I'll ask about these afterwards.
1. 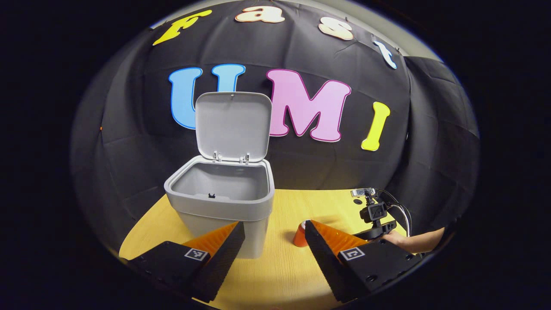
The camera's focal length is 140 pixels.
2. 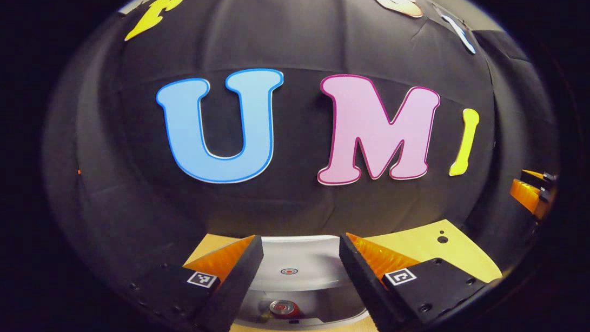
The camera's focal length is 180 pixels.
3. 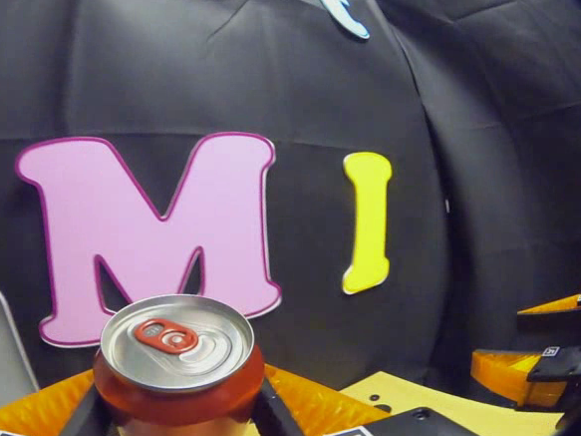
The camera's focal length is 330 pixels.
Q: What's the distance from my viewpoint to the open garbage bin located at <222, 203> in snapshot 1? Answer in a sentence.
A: The open garbage bin located at <222, 203> in snapshot 1 sits about 183 mm away.
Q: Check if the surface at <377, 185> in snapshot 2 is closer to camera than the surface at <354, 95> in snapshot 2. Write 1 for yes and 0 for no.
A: 0
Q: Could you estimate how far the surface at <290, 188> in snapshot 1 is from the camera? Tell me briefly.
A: 703 mm, roughly.
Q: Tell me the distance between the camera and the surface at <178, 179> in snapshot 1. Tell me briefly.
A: Somewhere near 235 mm.
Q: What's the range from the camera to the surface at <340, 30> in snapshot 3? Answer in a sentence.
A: That's 642 mm.
